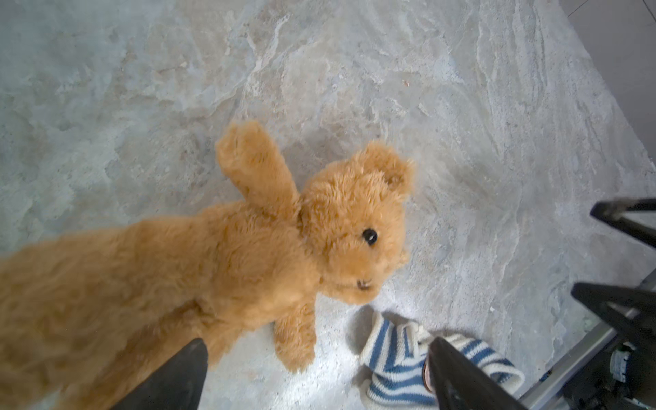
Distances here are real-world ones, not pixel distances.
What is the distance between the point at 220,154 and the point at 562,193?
18.33 inches

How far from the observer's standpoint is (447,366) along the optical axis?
0.08 metres

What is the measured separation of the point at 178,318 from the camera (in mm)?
164

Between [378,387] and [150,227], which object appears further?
[378,387]

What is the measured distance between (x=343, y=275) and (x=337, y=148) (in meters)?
0.17

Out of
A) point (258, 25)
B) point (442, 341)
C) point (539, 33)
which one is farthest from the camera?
point (539, 33)

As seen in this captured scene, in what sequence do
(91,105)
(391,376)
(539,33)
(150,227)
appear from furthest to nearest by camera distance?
(539,33) → (91,105) → (391,376) → (150,227)

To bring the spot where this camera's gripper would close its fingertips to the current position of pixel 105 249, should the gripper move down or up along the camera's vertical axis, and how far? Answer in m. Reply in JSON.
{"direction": "up", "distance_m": 0.036}

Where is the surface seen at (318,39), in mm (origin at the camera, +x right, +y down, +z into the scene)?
(3, -224, 307)

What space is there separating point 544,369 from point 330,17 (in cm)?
52.2

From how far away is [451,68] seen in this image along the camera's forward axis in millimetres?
335

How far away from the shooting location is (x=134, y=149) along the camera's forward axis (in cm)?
25.3

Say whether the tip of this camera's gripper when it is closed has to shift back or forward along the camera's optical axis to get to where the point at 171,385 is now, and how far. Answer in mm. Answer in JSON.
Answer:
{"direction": "back", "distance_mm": 24}

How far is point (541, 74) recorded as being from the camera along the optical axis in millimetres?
361

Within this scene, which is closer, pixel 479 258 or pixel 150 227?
pixel 150 227

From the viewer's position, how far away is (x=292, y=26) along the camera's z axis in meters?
0.30

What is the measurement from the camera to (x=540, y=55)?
36.6cm

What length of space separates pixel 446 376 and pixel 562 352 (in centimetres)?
38.1

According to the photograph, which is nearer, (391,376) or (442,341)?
(442,341)

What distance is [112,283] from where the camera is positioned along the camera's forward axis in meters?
0.12

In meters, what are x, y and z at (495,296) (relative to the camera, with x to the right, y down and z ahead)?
(0.235, 0.096, 0.299)

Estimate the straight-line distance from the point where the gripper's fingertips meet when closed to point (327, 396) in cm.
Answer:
20.6

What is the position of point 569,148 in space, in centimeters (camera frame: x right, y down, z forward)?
(38.8, -10.0, 35.1)

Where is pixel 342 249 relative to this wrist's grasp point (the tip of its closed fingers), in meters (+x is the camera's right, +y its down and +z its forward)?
(0.021, -0.028, 0.080)

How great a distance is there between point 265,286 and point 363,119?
23.5 cm

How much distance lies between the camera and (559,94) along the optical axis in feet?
1.19

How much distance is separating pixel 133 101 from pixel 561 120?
59.7 centimetres
